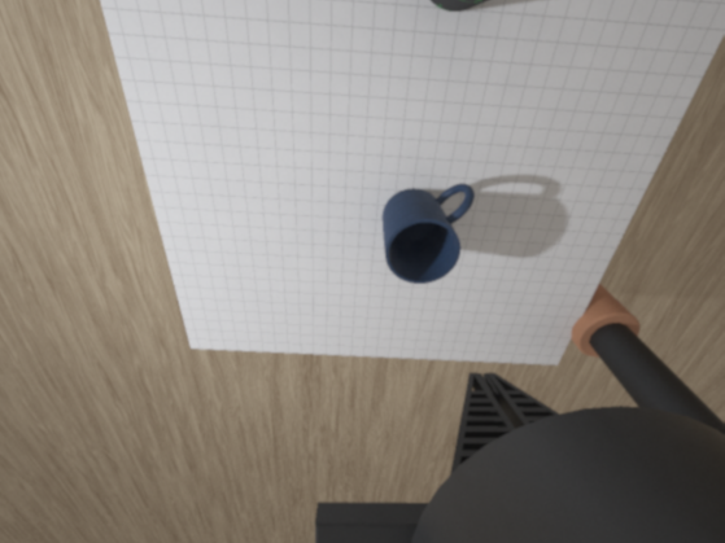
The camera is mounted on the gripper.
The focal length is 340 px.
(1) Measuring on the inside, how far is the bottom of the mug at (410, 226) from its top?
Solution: Approximately 9 cm
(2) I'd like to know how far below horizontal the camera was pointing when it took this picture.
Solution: Approximately 57°
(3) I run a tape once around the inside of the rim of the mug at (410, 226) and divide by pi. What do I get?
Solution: Approximately 7 cm
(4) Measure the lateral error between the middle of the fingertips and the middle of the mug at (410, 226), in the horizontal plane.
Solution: Approximately 6 cm
